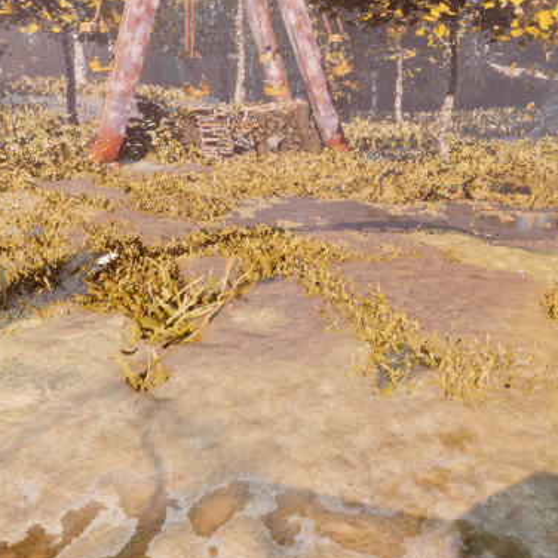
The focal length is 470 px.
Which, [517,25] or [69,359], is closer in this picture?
[69,359]

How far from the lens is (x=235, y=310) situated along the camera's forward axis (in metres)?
9.18

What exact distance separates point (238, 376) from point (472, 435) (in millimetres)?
3355

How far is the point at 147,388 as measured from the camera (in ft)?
22.4

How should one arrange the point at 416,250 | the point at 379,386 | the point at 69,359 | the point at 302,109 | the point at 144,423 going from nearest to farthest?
the point at 144,423 < the point at 379,386 < the point at 69,359 < the point at 416,250 < the point at 302,109

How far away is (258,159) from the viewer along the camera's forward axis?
29.9 m

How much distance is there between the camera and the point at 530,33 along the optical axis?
21.7m

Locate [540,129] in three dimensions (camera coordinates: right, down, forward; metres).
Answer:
(37.03, -21.01, 62.58)

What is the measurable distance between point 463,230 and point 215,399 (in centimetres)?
1345

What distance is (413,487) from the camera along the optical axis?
16.3ft

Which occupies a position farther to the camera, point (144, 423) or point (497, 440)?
point (144, 423)

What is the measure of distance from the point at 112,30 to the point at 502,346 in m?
47.1

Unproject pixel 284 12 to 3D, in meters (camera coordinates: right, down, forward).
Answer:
(0.51, -16.64, 30.07)

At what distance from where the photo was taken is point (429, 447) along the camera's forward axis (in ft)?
18.0

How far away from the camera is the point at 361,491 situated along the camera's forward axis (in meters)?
4.95

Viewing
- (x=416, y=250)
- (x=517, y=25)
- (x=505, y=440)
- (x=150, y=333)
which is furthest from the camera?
(x=517, y=25)

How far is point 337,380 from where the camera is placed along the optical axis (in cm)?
693

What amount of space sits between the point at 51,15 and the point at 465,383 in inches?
1573

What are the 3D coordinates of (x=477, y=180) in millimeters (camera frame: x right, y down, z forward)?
(10472, -5173, 23774)

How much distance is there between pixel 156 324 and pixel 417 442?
443 cm

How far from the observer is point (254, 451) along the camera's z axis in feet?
18.4

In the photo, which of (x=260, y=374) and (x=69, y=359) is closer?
(x=260, y=374)

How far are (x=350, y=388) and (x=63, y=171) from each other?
22.0m
